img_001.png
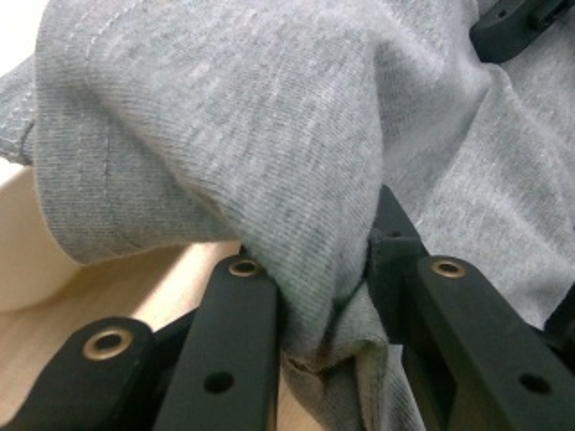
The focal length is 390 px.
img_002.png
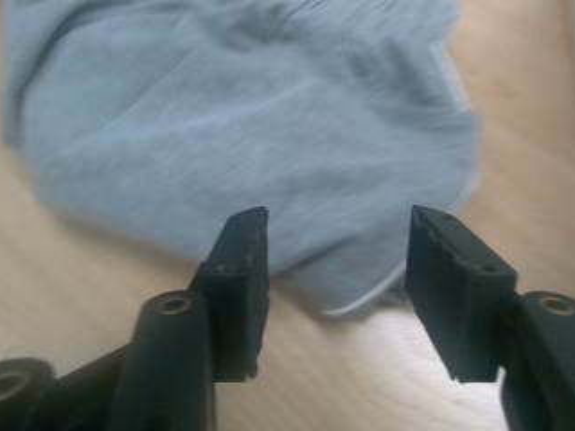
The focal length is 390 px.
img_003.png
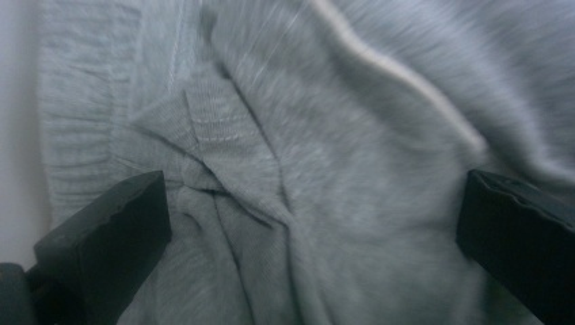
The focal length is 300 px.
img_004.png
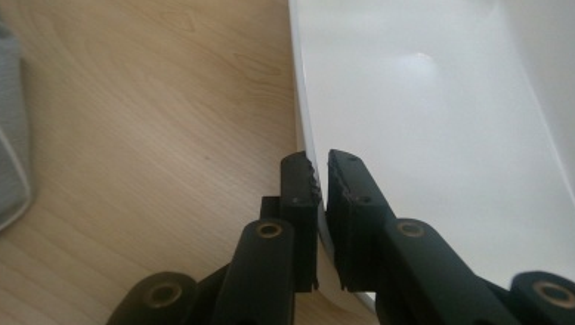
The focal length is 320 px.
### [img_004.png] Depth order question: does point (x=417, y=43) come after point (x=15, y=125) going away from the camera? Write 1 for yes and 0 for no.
1

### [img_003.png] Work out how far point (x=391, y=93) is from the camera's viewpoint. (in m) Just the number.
0.089

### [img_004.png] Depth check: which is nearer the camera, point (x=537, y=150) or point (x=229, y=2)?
point (x=537, y=150)

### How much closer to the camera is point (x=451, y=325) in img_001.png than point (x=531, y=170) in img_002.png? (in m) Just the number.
0.151

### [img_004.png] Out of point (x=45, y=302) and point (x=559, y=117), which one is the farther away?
point (x=559, y=117)

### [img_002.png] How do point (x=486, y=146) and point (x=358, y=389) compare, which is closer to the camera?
point (x=358, y=389)

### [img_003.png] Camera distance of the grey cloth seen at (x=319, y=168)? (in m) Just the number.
0.095

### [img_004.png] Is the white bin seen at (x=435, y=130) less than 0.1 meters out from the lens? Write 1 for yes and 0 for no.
0

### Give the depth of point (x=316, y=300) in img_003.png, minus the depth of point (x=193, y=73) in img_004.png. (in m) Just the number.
-0.129

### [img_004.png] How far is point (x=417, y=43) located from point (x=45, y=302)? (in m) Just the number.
0.284

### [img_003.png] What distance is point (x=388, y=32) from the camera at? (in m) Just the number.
0.089

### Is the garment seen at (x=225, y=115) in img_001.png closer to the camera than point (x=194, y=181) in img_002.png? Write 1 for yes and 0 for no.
1

